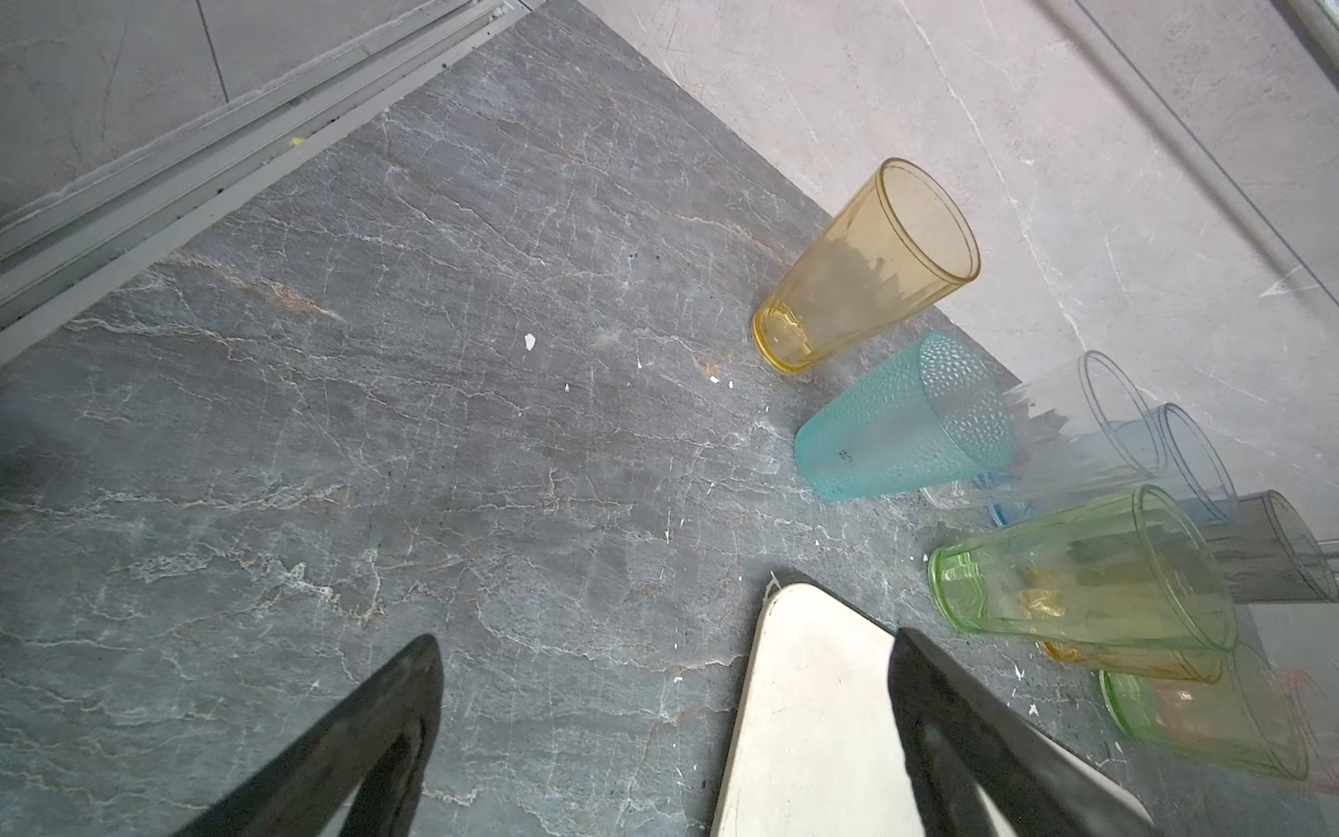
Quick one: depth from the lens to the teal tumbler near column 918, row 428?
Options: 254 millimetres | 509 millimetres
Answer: 254 millimetres
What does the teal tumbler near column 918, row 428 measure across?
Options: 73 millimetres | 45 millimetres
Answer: 73 millimetres
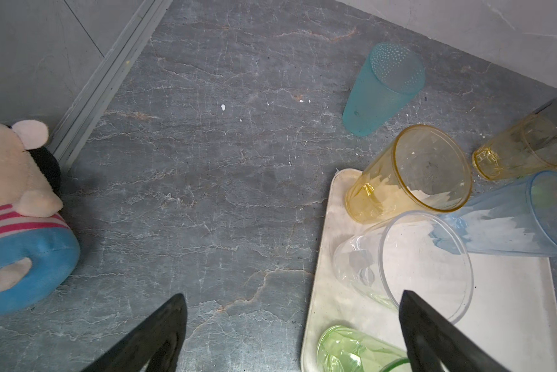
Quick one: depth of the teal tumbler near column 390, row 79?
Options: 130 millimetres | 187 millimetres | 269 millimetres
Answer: 269 millimetres
